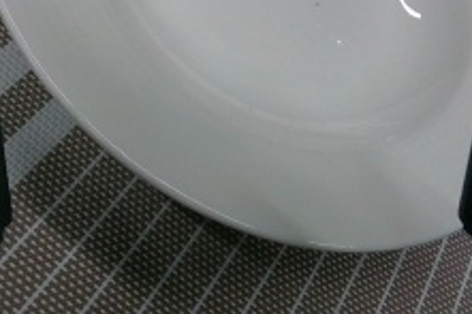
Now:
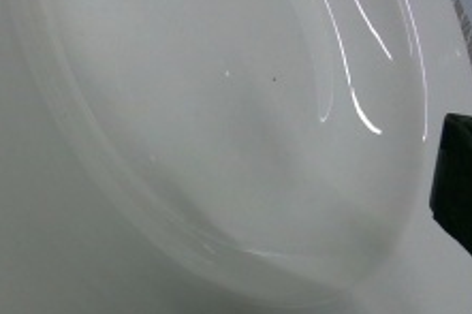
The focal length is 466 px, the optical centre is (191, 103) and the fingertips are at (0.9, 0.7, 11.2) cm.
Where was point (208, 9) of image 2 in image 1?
out of view
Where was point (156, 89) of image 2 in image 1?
[218, 27]
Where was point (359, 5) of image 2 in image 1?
out of view
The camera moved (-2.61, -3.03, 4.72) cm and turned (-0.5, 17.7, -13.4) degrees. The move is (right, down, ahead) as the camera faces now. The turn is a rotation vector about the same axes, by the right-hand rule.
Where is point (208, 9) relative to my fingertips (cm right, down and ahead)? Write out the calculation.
Same point in image 1: out of view, so can't triangulate
Depth by eye ≈ 14.0 cm
Right of the camera = (x - centre x) · depth / focal length = (208 - 191) · 14.0 / 466 = 0.5 cm
Down from the camera = (y - centre y) · depth / focal length = (9 - 103) · 14.0 / 466 = -2.8 cm
From the fingertips = (right, down, depth) - fingertips = (0.5, -2.8, 14.0) - (0.9, 0.7, 11.2) = (-0.4, -3.5, 2.8) cm
Would closing now pinch that exact spot? no
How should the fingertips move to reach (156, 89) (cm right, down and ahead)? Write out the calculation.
Same point in image 1: (218, 27)
Lens distortion: small
With the camera's turn undone = (218, 27) rotated by (0.5, -17.7, 13.4) degrees = (91, 12)
Shift in y = 12 - 89 = -77 px
Pixels from centre = 12 - 103 = -91 px
Depth = (focal length · move down - pixels from centre · move ahead) / shift = (466 · (-3.03) - (-91) · 4.72) / (-77) = (-1411.98 - (-429.52)) / (-77) = -982.46 / (-77) = 12.8 cm
Right of the camera = (x - centre x) · depth / focal length = (156 - 191) · 12.8 / 466 = -1.0 cm
Down from the camera = (y - centre y) · depth / focal length = (89 - 103) · 12.8 / 466 = -0.4 cm
From the fingertips = (right, down, depth) - fingertips = (-1.0, -0.4, 12.8) - (0.9, 0.7, 11.2) = (-1.9, -1.1, 1.6) cm
Would closing now pinch that exact spot? no
